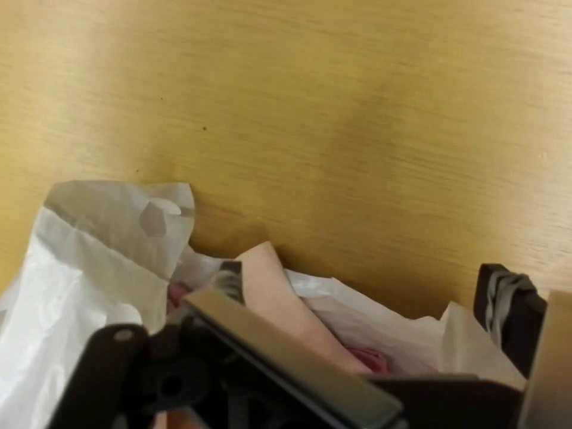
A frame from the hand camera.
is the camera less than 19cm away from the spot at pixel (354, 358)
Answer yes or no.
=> No
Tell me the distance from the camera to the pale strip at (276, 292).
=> Around 28.2cm
